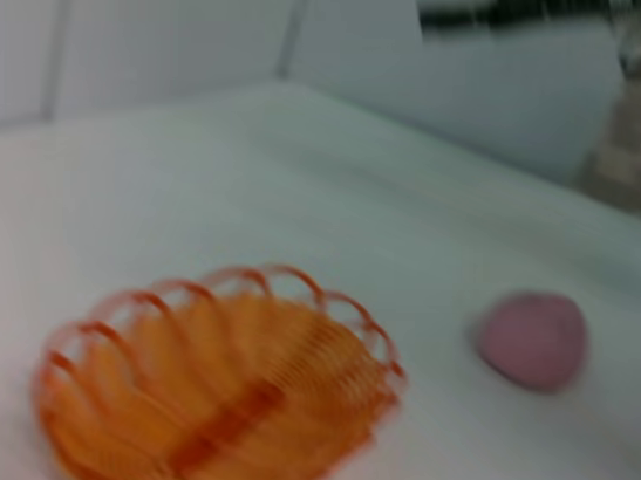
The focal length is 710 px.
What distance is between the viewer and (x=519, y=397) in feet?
1.376

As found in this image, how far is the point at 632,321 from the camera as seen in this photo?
551mm

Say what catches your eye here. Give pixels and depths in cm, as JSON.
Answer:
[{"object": "basket", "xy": [95, 439], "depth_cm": 28.2}]

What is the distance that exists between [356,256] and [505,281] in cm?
12.2

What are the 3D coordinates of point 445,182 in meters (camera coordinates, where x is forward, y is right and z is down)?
(0.724, 0.128, -0.059)

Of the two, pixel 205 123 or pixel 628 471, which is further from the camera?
pixel 205 123

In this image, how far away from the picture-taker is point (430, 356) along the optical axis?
432 millimetres

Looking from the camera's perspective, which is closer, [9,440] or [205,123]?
[9,440]

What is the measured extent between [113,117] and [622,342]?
1.478 feet

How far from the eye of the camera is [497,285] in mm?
544

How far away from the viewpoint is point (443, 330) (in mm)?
463

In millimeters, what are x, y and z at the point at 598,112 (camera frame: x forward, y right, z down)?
(796, 310, -142)

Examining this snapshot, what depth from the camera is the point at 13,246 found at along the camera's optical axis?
41.4 centimetres

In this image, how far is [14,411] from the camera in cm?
30.7

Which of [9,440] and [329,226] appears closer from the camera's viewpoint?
[9,440]

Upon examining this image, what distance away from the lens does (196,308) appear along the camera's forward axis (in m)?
0.329

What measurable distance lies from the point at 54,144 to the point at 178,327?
0.925ft

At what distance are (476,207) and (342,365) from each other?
0.379 metres
